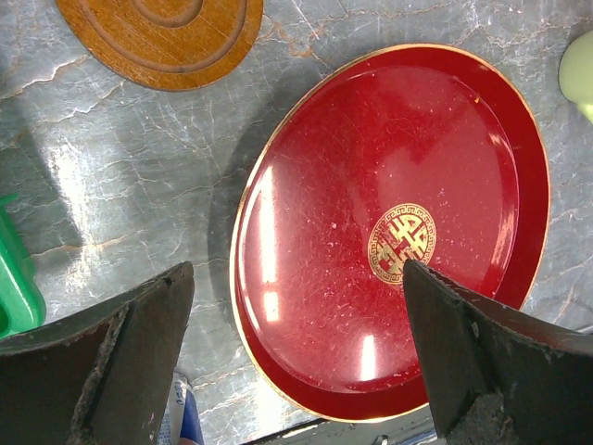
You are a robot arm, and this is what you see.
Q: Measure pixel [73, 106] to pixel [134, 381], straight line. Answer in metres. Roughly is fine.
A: Around 0.17 m.
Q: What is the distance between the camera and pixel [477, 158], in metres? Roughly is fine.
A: Around 0.32 m.
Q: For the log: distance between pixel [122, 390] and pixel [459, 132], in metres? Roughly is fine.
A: Around 0.30 m.
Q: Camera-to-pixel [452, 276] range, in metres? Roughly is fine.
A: Around 0.34 m.
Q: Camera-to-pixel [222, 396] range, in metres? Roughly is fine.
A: Around 0.27 m.
